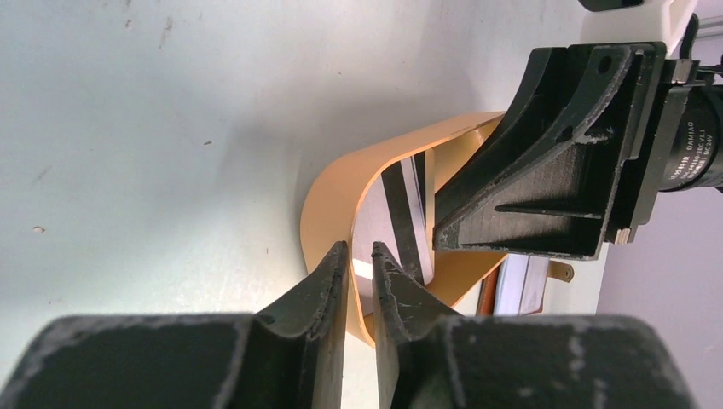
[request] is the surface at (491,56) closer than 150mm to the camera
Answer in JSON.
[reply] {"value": false}
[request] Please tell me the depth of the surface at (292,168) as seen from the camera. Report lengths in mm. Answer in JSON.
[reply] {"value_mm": 179}
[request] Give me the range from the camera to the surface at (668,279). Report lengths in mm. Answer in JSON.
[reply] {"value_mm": 683}
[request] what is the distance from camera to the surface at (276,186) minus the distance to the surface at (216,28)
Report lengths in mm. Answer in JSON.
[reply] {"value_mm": 29}
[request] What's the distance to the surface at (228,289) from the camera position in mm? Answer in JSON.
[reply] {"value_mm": 163}
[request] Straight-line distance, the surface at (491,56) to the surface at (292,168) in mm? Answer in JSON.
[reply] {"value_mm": 212}
